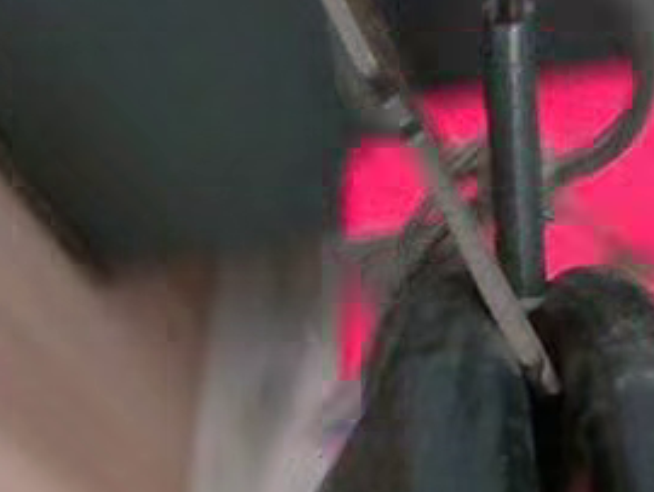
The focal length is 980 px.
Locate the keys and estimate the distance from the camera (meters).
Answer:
(492,86), 0.085 meters

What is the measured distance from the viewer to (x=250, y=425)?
938mm

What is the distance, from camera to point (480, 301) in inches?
3.18

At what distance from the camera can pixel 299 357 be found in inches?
38.32

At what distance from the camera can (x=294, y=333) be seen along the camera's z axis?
99.3cm

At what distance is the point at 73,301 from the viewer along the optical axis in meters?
0.773

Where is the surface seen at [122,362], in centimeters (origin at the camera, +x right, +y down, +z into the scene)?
(-16.5, 9.5, 82.3)

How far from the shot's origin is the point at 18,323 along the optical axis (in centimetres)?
70.1

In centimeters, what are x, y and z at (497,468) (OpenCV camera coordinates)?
(1.1, 1.4, 6.2)

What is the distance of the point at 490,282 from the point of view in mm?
81

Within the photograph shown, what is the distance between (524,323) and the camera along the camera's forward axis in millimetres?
79
